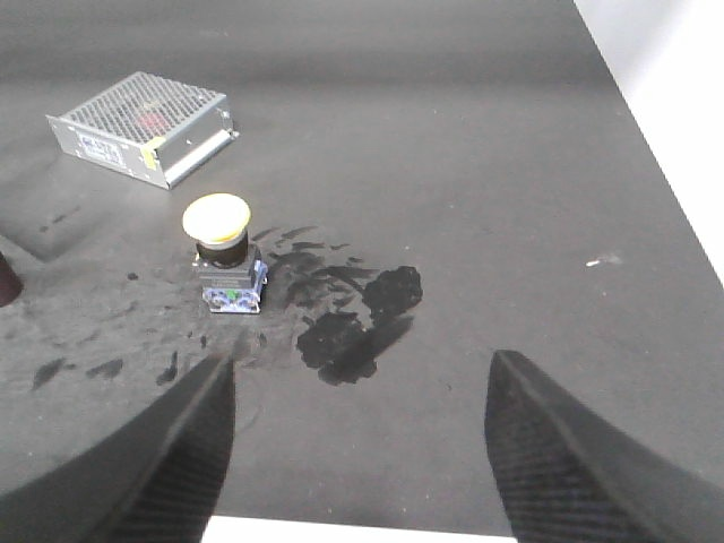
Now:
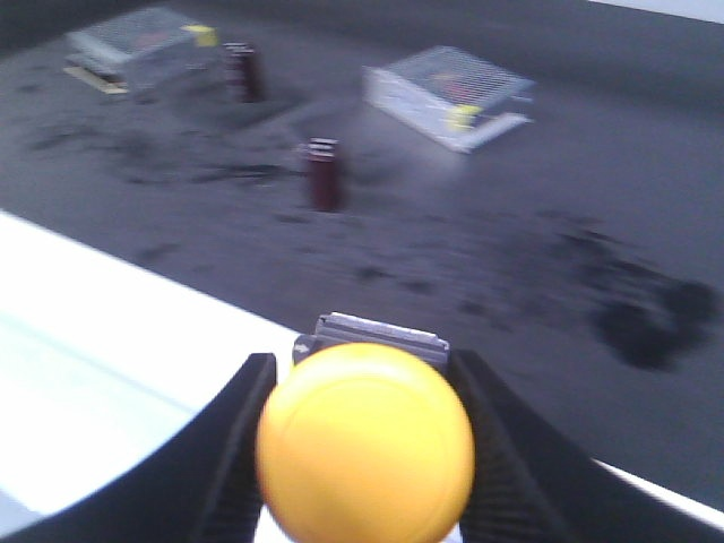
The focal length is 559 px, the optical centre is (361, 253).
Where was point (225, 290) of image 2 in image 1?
out of view
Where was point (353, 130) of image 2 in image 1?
[43, 193]
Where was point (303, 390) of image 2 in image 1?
moved
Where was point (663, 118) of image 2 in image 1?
[376, 96]
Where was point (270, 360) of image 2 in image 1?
on the gripper
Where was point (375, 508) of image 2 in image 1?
out of view
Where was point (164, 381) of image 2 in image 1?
out of view
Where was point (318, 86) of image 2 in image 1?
[4, 150]
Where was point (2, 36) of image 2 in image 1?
out of view
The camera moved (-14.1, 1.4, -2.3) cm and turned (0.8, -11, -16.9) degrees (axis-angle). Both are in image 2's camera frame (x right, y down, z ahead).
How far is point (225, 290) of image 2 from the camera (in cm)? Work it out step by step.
Match in image 1: out of view, so can't triangulate
Estimated depth: about 38.2 cm
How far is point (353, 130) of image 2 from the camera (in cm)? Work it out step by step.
Match in image 1: (43, 193)
Lens distortion: small
With the camera's turn undone = (43, 193) rotated by (-0.8, 11, 16.9) degrees = (198, 138)
Parallax in x = 198 - 353 = -155 px
Pixels from centre = 198 - 361 = -163 px
Depth = (focal length * move right - pixels from centre * move ahead) / parallax = (559 * (-14.1) - (-163) * (-2.3)) / (-155) = (-7881.9 - 374.9) / (-155) = -8256.8 / (-155) = 53.3 cm
